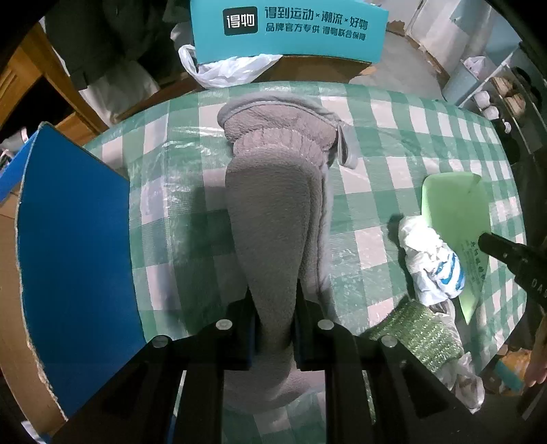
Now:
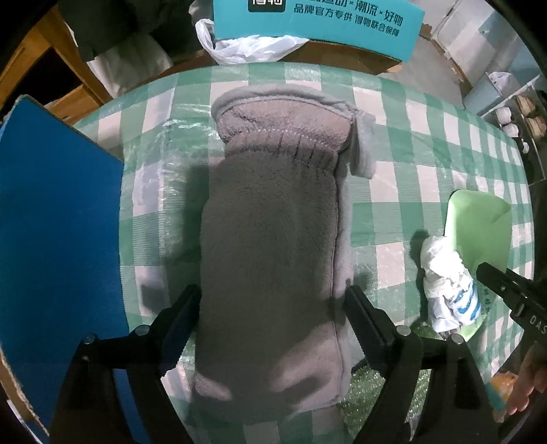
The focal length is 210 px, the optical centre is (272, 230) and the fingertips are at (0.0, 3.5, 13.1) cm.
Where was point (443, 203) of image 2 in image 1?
[416, 188]
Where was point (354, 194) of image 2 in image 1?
[333, 188]
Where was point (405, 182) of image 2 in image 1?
[376, 173]
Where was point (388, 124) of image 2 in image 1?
[355, 124]
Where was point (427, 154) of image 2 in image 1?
[396, 146]
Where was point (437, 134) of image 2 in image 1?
[404, 127]
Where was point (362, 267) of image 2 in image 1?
[344, 251]
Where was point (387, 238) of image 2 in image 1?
[364, 224]
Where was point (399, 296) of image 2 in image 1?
[384, 275]
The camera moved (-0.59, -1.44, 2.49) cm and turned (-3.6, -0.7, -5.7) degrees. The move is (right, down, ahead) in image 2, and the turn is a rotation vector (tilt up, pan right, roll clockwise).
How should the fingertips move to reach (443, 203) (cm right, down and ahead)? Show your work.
In image 1: (416, 188)
Lens distortion: too large to triangulate
Depth ≈ 15.6 cm
Right of the camera ≈ 17.0 cm
Down from the camera ≈ -2.6 cm
From the fingertips = (right, down, depth) - fingertips = (17.0, -2.6, 15.6) - (0.0, 3.5, 13.1) = (17.0, -6.1, 2.5) cm
Is that point where the fingertips would close? no
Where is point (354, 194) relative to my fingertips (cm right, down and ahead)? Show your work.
In image 1: (333, 188)
Lens distortion: too large to triangulate
Depth ≈ 14.7 cm
Right of the camera ≈ 6.2 cm
Down from the camera ≈ -2.7 cm
From the fingertips = (right, down, depth) - fingertips = (6.2, -2.7, 14.7) - (0.0, 3.5, 13.1) = (6.2, -6.2, 1.6) cm
Is that point where the fingertips would close? no
